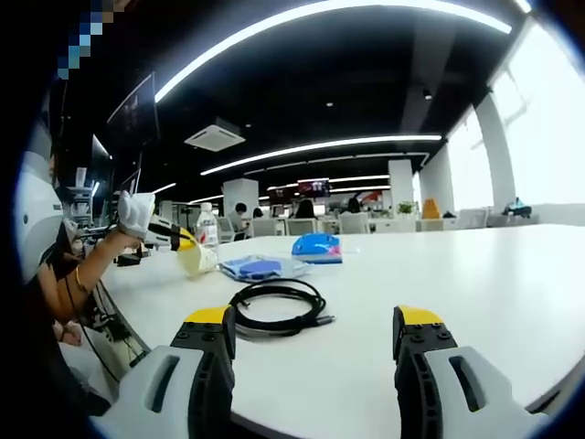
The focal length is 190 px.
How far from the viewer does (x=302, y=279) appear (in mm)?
372

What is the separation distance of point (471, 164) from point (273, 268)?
3.665 m

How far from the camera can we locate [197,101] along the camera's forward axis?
7.456 ft

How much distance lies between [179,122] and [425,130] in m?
5.017

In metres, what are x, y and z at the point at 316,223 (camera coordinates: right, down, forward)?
(0.106, 0.007, 2.876)

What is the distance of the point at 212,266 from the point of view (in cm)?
42.7

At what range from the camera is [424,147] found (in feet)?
13.235

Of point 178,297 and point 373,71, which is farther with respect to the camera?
point 373,71

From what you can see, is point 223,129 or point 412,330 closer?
point 412,330

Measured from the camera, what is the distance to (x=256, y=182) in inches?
205.40

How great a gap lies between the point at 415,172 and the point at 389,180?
925 millimetres

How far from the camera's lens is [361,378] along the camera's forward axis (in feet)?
0.340

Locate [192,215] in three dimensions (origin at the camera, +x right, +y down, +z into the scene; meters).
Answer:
(-3.389, -0.225, 4.870)

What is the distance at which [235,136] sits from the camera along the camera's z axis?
3.219 metres

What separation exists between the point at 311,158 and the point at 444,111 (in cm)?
346.1

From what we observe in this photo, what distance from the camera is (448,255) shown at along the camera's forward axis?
1.436 feet
